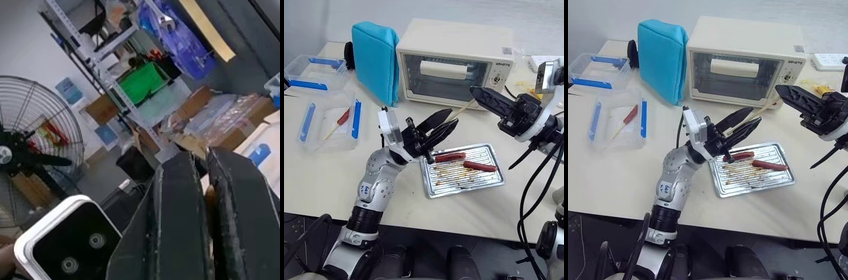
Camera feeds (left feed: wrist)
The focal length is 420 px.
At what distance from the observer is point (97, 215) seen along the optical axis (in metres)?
0.227

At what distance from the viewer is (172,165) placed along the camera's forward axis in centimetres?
8.5

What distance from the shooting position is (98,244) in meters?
0.222

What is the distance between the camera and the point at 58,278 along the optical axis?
0.216 m

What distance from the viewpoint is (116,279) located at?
0.064 metres

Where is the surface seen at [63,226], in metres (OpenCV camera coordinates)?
(-0.039, 0.044, 0.220)

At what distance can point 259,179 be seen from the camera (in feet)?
0.252

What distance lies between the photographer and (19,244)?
218 mm

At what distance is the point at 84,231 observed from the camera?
222 mm

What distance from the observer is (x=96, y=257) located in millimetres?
221

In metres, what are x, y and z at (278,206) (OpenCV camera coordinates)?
(0.024, 0.011, 0.071)

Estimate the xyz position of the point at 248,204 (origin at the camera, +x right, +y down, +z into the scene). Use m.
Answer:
(0.018, 0.011, 0.070)
